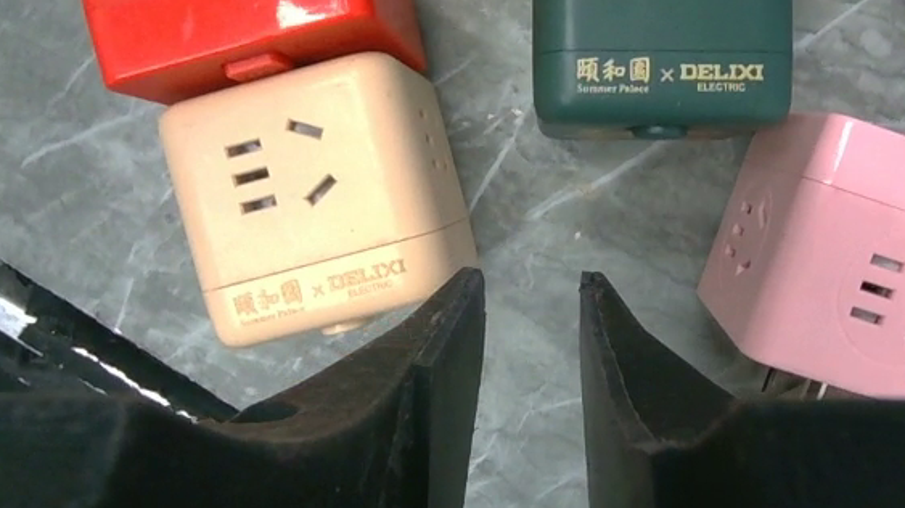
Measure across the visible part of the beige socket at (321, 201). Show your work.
Real span ≈ 5.7 cm
Edges: (286, 73), (355, 326)
Apparent span = √((355 − 286)² + (326 − 73)²) = 262 px
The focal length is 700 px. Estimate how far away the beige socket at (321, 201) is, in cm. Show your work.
Depth = focal length × real span ÷ apparent span = 700 × 5.7 ÷ 262 = 15.2 cm
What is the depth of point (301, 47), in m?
0.148
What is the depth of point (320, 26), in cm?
14.2
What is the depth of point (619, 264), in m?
0.215
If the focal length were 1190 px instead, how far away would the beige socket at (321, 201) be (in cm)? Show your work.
Depth = focal length × real span ÷ apparent span = 1190 × 5.7 ÷ 262 = 25.9 cm
